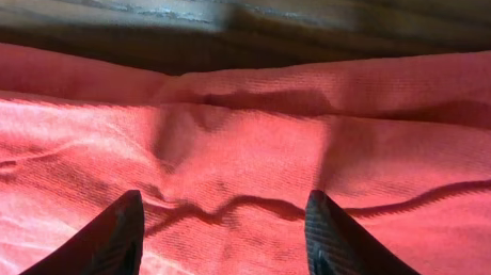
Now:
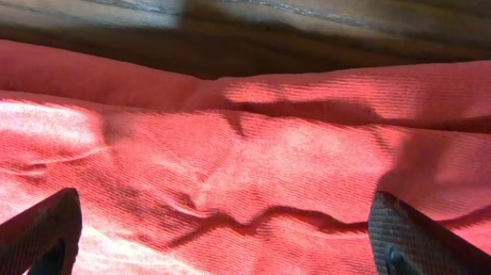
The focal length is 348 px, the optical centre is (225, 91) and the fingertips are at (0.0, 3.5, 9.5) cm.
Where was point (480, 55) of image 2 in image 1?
[425, 50]
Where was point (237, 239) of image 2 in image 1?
[204, 228]
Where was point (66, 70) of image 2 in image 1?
[35, 68]
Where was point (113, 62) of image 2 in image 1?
[82, 59]
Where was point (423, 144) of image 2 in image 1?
[373, 133]
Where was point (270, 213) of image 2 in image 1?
[235, 202]
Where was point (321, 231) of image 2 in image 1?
[284, 219]
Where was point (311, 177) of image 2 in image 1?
[272, 167]
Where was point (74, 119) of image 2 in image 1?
[43, 116]
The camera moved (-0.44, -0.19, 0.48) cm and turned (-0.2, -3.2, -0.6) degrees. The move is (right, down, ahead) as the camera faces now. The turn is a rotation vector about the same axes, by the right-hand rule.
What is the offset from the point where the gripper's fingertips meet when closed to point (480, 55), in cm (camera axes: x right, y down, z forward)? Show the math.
Match in image 1: (425, 50)
Lens distortion: small
Without the rotation = (425, 50) rotated by (0.2, 3.2, 0.6) degrees = (452, 50)
Parallax in x = 452 - 480 = -28 px
Pixels from centre = 452 - 225 = 227 px
Depth = (focal length · move right - pixels from centre · move ahead) / parallax = (348 · (-0.44) - 227 · 0.48) / (-28) = (-153.12 - 108.96) / (-28) = -262.08 / (-28) = 9.4 cm
Right of the camera = (x - centre x) · depth / focal length = (480 - 225) · 9.4 / 348 = 6.9 cm
Down from the camera = (y - centre y) · depth / focal length = (55 - 91) · 9.4 / 348 = -1.0 cm
Offset = (right, down, depth) - fingertips = (6.9, -1.0, 9.4) - (0.0, 3.5, 9.5) = (6.9, -4.5, -0.1) cm
Is that point where the fingertips would close? no
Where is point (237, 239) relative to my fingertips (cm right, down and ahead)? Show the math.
Match in image 1: (204, 228)
Lens distortion: small
Without the rotation = (204, 228) rotated by (0.2, 3.2, 0.6) degrees = (222, 226)
Parallax in x = 222 - 237 = -15 px
Pixels from centre = 222 - 225 = -3 px
Depth = (focal length · move right - pixels from centre · move ahead) / parallax = (348 · (-0.44) - (-3) · 0.48) / (-15) = (-153.12 - (-1.44)) / (-15) = -151.68 / (-15) = 10.1 cm
Right of the camera = (x - centre x) · depth / focal length = (237 - 225) · 10.1 / 348 = 0.3 cm
Down from the camera = (y - centre y) · depth / focal length = (239 - 91) · 10.1 / 348 = 4.3 cm
Offset = (right, down, depth) - fingertips = (0.3, 4.3, 10.1) - (0.0, 3.5, 9.5) = (0.3, 0.8, 0.6) cm
Is that point where the fingertips would close? maybe
